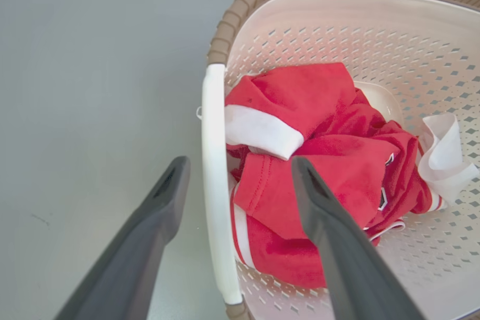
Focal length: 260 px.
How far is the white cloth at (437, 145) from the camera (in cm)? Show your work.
Real span ≈ 8.0 cm
Edges: (426, 117), (458, 194)
Span in the image = sqrt((458 - 426)^2 + (194 - 117)^2) = 83 px
Depth = focal length * real span / span in the image = 260 * 8.0 / 83 = 25.1 cm
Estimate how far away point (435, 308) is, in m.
0.18
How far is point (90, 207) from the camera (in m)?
0.22
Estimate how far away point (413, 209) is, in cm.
24.5
